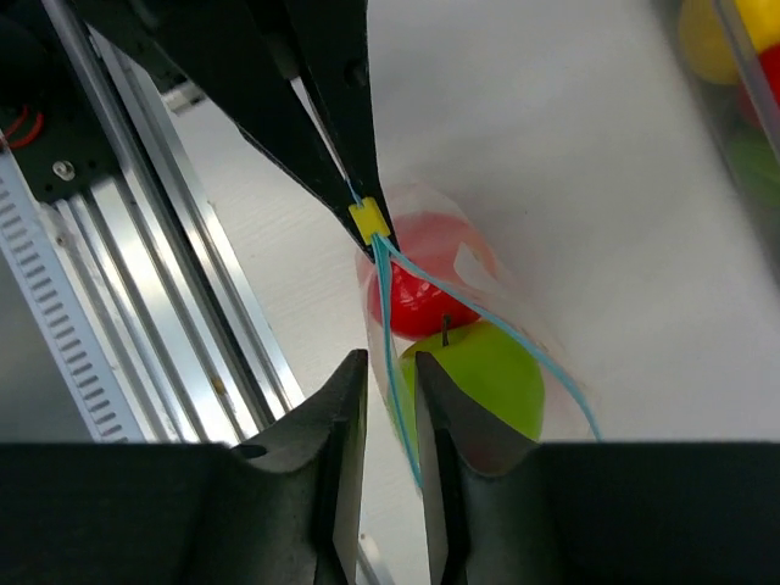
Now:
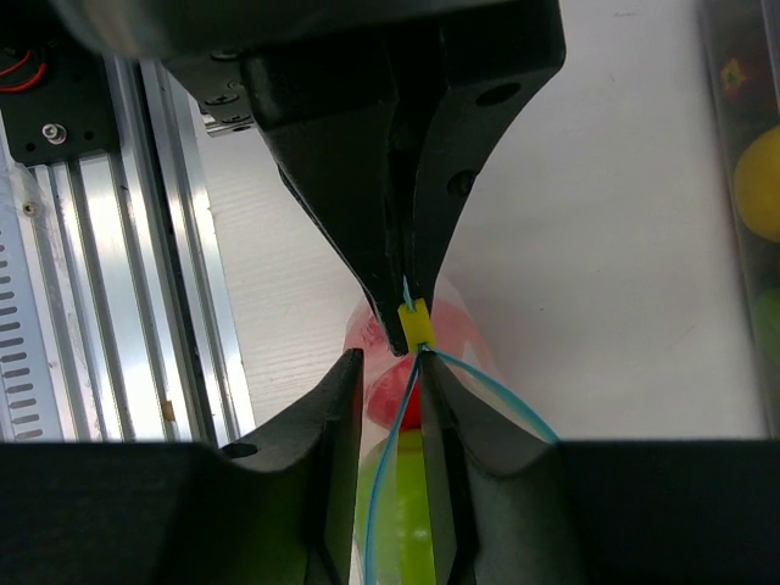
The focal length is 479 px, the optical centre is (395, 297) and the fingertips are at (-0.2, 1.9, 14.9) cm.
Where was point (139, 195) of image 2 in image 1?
[147, 205]
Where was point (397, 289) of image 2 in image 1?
[344, 190]
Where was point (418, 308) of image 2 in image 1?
[367, 205]
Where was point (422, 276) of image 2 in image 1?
[361, 173]
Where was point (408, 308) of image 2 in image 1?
[357, 206]
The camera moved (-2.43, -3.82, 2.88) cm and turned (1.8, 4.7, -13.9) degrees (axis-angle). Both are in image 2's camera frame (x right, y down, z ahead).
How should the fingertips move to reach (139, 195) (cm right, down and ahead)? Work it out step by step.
Same point in image 1: (147, 205)
Lens distortion: small
Corrected for the turn = (147, 205) rotated by (-1.8, -4.7, 13.9) degrees = (127, 153)
Shift in y = 153 − 195 = -42 px
Pixels from centre = 153 − 297 = -144 px
Depth = (focal length × move down − pixels from centre × move ahead) / shift = (479 × (-3.82) − (-144) × 2.88) / (-42) = (-1829.78 − (-414.72)) / (-42) = -1415.06 / (-42) = 33.7 cm
Right of the camera ≈ -18.1 cm
Down from the camera ≈ -7.3 cm
From the fingertips = (right, down, depth) − fingertips = (-18.1, -7.3, 33.7) − (-0.2, 1.9, 14.9) = (-17.9, -9.2, 18.8) cm
Would the fingertips close on that exact spot? no
